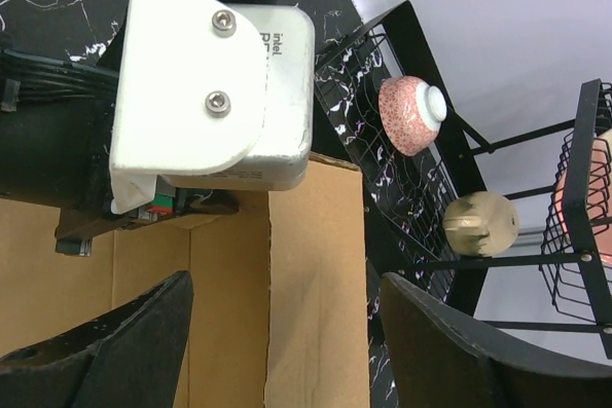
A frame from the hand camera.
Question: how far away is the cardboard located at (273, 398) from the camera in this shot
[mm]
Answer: 142 mm.

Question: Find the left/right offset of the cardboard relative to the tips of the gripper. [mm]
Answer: Left by 3 mm.

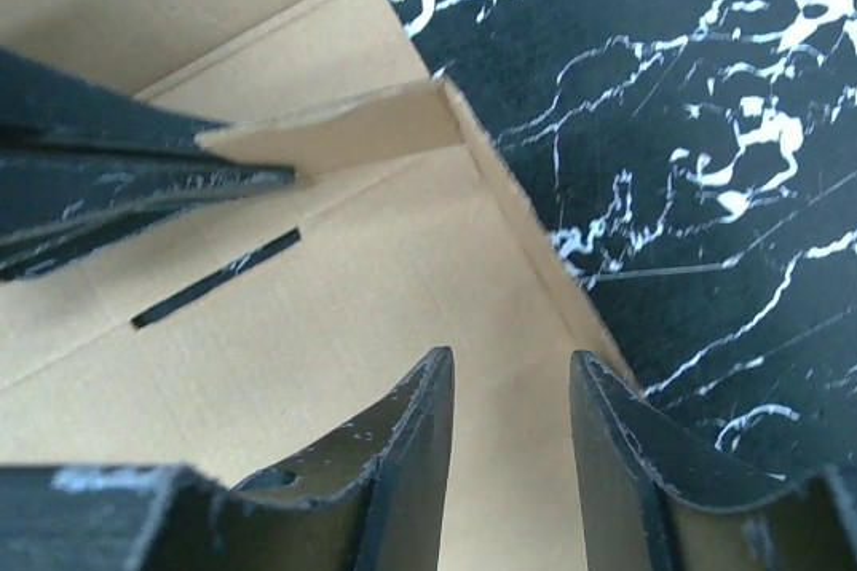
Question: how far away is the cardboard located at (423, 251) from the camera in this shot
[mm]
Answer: 200 mm.

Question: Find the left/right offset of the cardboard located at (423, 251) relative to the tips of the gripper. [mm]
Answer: Left by 28 mm.

